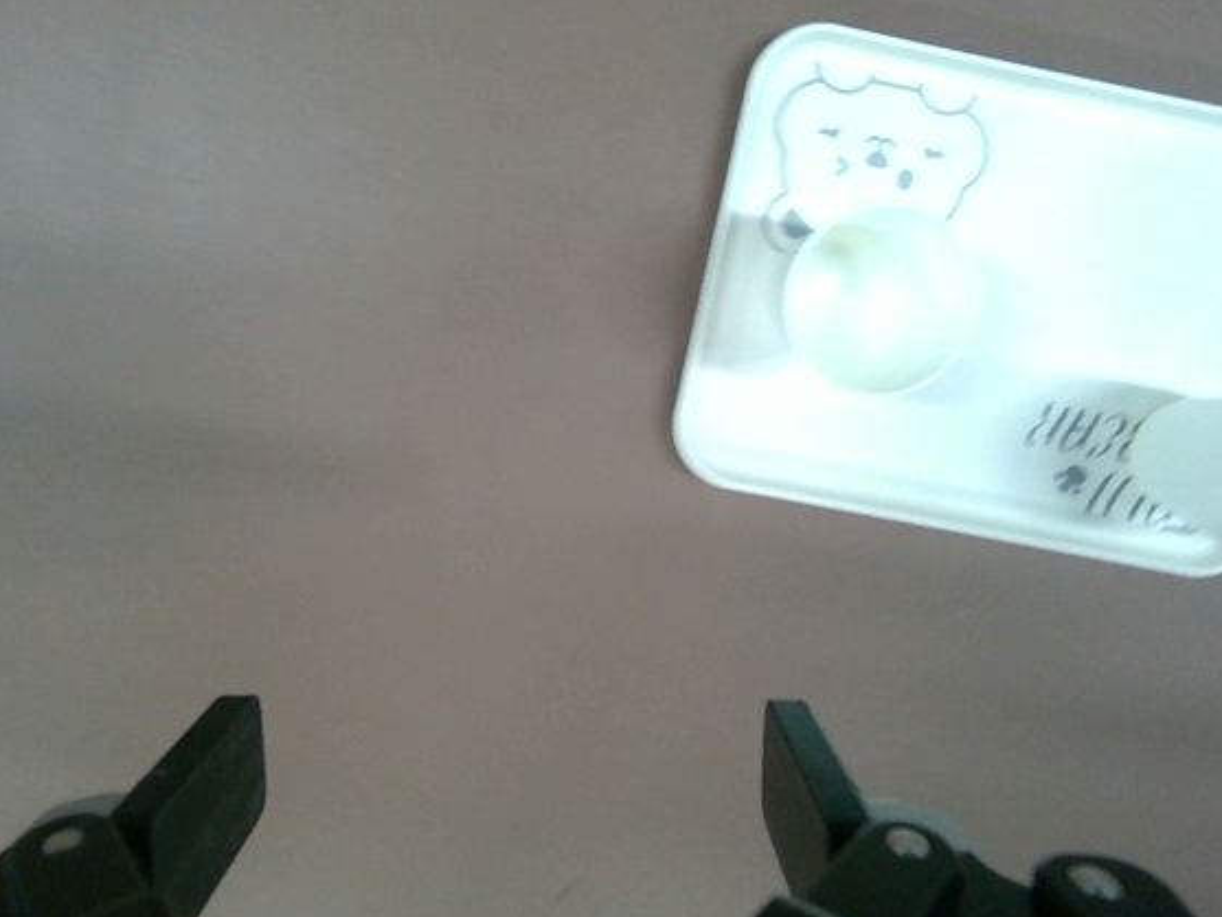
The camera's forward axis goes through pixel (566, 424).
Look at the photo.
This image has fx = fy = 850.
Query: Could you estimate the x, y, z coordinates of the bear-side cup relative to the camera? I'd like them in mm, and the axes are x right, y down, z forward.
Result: (151, -61, 408)
